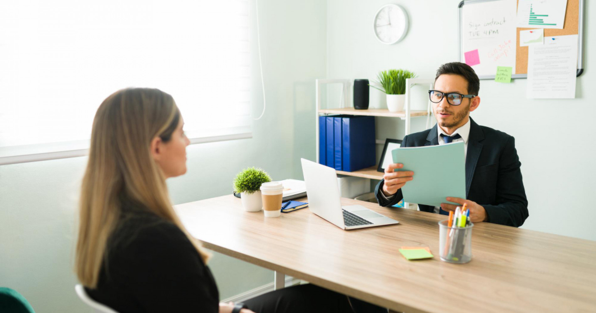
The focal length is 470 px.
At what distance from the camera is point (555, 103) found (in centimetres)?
247

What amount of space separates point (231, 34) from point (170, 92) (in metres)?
0.55

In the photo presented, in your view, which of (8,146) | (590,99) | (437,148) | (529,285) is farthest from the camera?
(590,99)

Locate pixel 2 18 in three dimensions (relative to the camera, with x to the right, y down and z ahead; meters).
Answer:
(-1.22, -0.57, 1.95)

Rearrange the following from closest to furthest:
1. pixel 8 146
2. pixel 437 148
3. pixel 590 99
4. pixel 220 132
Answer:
pixel 437 148, pixel 8 146, pixel 590 99, pixel 220 132

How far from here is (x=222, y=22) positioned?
278cm

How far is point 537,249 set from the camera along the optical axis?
1467 mm

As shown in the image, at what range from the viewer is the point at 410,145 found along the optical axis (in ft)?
7.34

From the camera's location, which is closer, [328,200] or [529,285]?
[529,285]

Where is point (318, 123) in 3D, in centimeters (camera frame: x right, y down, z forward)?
(14, -22, 307)

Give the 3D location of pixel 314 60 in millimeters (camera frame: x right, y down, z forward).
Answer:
(120, -690, 3383)

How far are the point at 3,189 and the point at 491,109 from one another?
2.50 m

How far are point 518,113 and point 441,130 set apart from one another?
0.74m

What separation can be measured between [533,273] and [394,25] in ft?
6.95

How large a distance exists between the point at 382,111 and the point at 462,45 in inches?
23.2

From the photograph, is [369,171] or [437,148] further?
[369,171]

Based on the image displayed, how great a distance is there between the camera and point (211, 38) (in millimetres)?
2729

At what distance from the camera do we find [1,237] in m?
2.04

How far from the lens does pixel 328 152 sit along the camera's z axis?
3.06m

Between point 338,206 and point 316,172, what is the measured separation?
0.59 ft

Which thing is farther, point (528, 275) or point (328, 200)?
point (328, 200)

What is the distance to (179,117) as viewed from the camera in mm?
1187

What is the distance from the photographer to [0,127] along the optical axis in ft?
6.50
